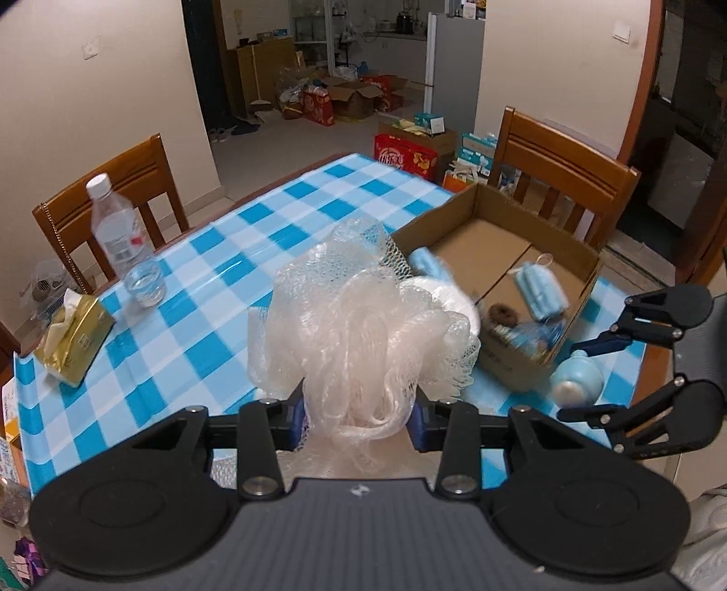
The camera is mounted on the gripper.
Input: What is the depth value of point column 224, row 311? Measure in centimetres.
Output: 45.7 centimeters
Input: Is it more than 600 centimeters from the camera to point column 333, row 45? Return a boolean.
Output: False
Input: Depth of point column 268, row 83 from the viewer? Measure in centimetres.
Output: 306.0 centimeters
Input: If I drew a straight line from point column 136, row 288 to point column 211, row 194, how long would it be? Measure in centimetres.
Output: 187.2 centimeters
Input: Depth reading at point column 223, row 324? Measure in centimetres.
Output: 44.2 centimeters
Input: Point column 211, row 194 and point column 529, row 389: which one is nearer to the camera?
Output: Point column 529, row 389
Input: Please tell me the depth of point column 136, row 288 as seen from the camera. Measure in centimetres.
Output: 43.2 centimeters
